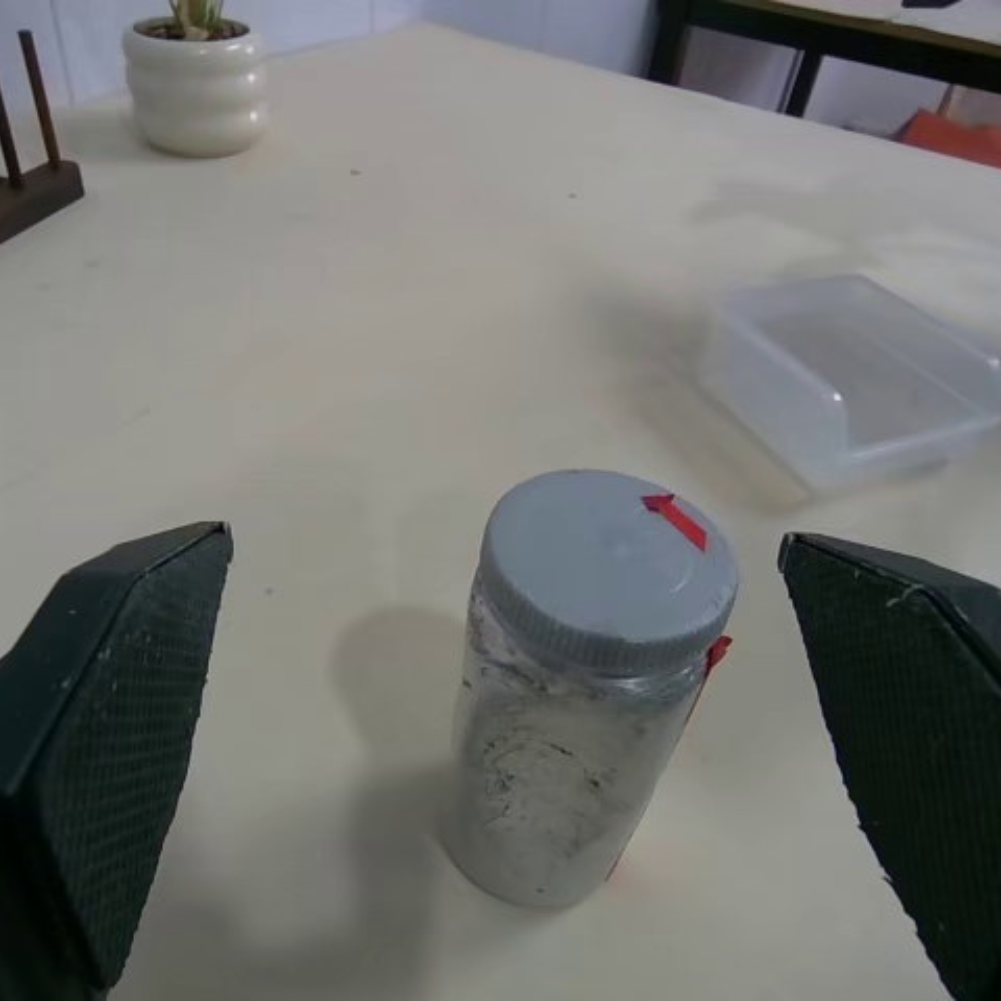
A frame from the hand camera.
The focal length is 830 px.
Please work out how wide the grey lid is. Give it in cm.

4.7 cm

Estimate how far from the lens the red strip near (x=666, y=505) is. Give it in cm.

16.7 cm

